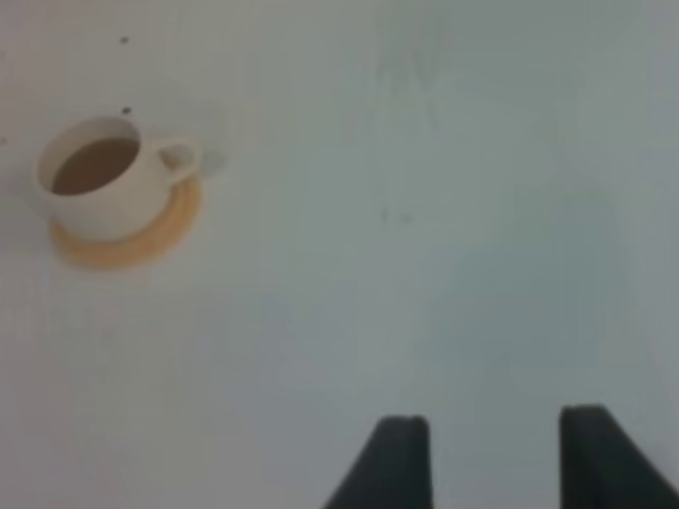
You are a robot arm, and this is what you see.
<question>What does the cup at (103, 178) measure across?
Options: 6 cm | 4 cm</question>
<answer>6 cm</answer>
